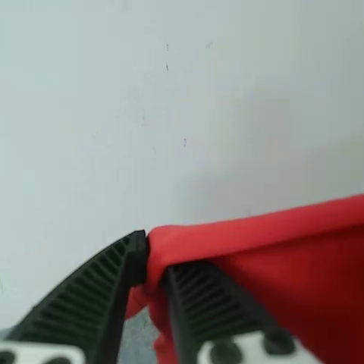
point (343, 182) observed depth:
28 cm.
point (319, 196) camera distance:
29 cm.
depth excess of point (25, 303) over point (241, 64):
9 cm.
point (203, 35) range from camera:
20 cm.
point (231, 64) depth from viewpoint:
22 cm.
